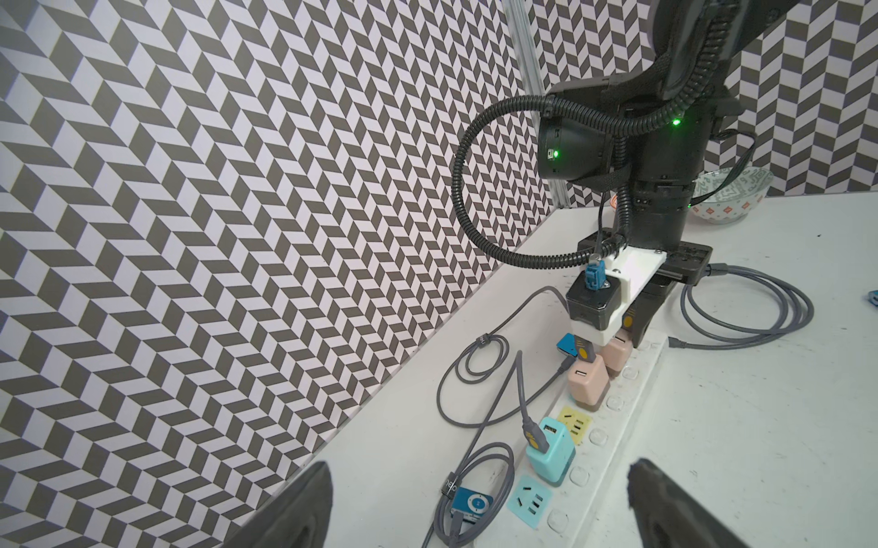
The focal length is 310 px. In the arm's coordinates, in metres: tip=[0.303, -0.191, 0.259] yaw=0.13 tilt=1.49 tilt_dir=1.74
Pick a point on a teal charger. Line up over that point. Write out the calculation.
Teal charger: pixel (553, 452)
Where the gripper would land: below the image
Error right in the image ≈ 0.001 m
Error up in the image ≈ 0.119 m
Image right, in the arm's axes = (cos(yaw), sin(yaw)) = (cos(0.13), sin(0.13)) = (0.992, 0.130)
Image up, in the arm's axes = (-sin(yaw), cos(yaw)) = (-0.130, 0.992)
Move = error right × image right + error up × image up = 0.001 × (0.992, 0.130) + 0.119 × (-0.130, 0.992) = (-0.014, 0.118) m
New position = tip + move = (0.303, -0.191) + (-0.014, 0.118) = (0.289, -0.073) m
Length of the move = √((-0.014)² + 0.118²) = 0.119 m
Lined up to begin with (within 0.02 m)? 0.119 ≥ 0.02, so no
